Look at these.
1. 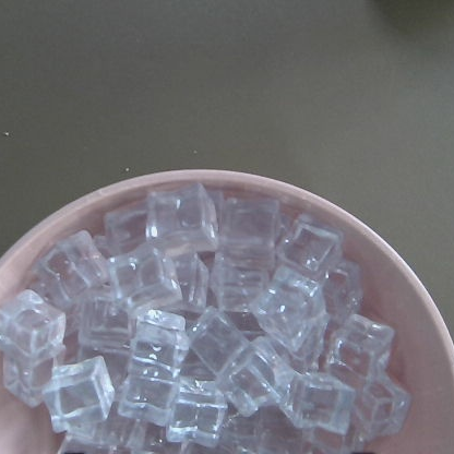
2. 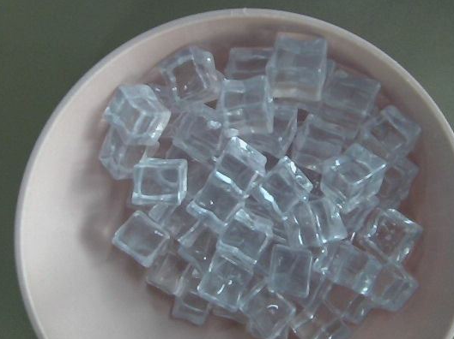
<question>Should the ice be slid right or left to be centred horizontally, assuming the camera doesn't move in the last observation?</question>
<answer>right</answer>
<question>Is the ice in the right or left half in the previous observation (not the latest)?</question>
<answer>left</answer>
